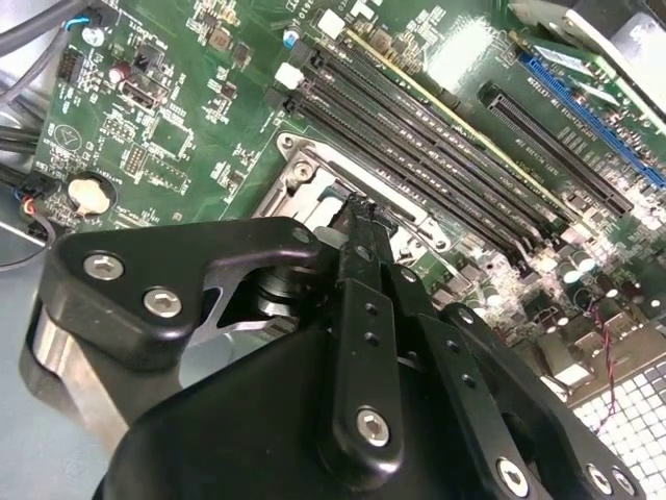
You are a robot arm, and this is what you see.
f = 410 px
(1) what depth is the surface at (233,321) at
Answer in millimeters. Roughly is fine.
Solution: It's roughly 103 mm from the lens.
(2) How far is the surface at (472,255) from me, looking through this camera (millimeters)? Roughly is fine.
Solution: Approximately 219 mm.
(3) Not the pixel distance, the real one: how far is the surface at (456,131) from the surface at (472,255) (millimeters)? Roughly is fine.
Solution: Approximately 72 mm.
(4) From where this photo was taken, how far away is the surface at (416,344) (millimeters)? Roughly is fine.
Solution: About 96 mm.
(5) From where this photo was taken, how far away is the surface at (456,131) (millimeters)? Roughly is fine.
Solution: 177 mm.
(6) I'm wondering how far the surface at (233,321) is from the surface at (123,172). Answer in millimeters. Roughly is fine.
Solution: Somewhere around 135 mm.
